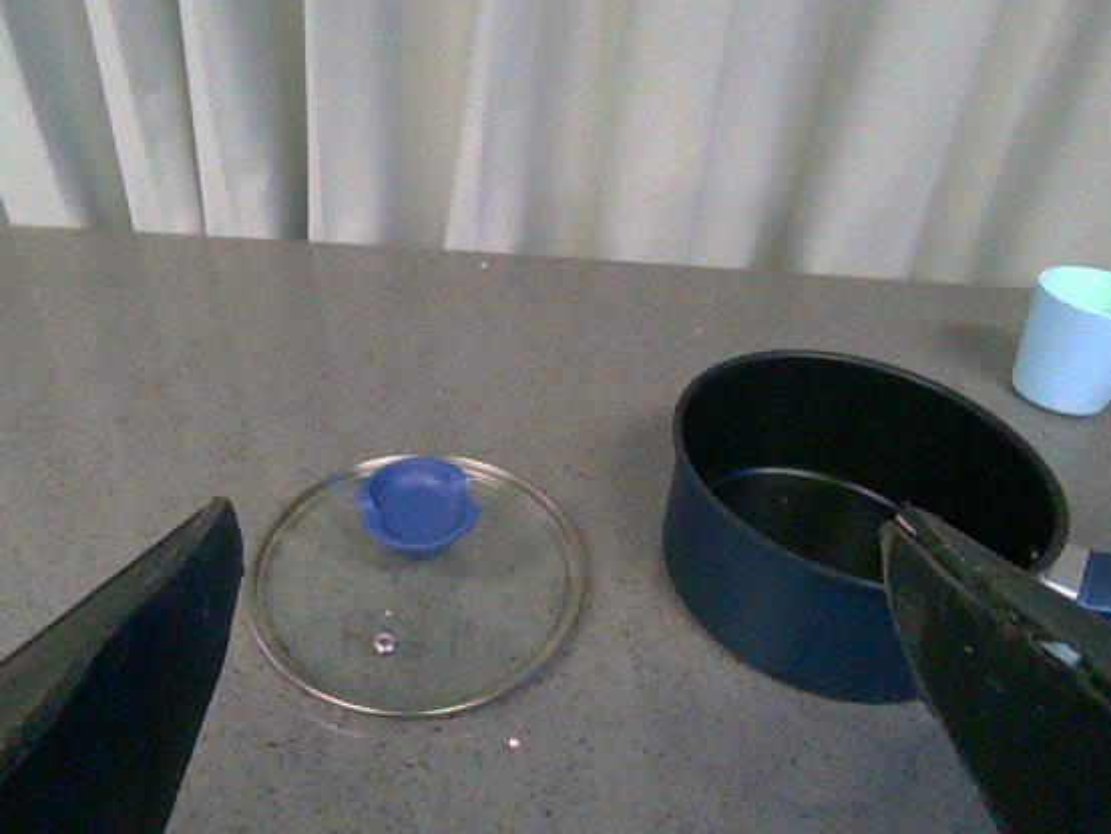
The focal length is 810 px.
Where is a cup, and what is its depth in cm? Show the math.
Location: (1069, 370)
Edge pixels: (1068, 268), (1068, 414)
Apparent span = 414 - 268 = 146 px
Physical span ~ 10.2 cm
Distance from the camera = focal length * physical span / apparent span = 810 * 10.2 / 146 = 56.6 cm
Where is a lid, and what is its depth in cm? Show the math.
Location: (376, 628)
Edge pixels: (254, 585), (583, 585)
Apparent span = 583 - 254 = 329 px
Physical span ~ 16.5 cm
Distance from the camera = focal length * physical span / apparent span = 810 * 16.5 / 329 = 40.6 cm
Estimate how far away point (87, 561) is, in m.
0.413
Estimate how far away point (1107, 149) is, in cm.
63.8
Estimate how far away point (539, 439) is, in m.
0.507
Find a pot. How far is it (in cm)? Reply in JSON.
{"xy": [800, 447], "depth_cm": 46.4}
